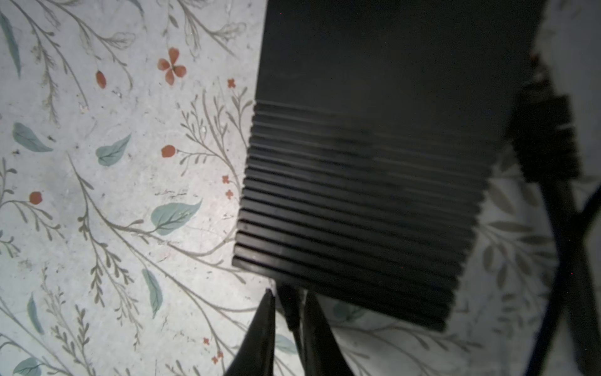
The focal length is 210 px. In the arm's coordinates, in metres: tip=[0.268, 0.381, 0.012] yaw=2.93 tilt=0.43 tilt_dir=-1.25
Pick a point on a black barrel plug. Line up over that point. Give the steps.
Black barrel plug: at (291, 309)
Spot straight below the gripper: (287, 304)
Error right in the image: about 0.002 m
Error up in the image: about -0.001 m
Image right, in the arm's axes = (cos(yaw), sin(yaw)) = (cos(2.93), sin(2.93)) = (-0.978, 0.210)
Image up, in the arm's axes = (-sin(yaw), cos(yaw)) = (-0.210, -0.978)
Move = error right * image right + error up * image up = 0.002 * (-0.978, 0.210) + (-0.001) * (-0.210, -0.978) = (-0.002, 0.001) m
New position = tip + move = (0.268, 0.381) + (-0.002, 0.001) = (0.266, 0.382) m
Distance to move = sqrt((-0.002)^2 + 0.001^2) = 0.002 m
Lined up before moving (within 0.02 m)? 0.002 < 0.02, so yes
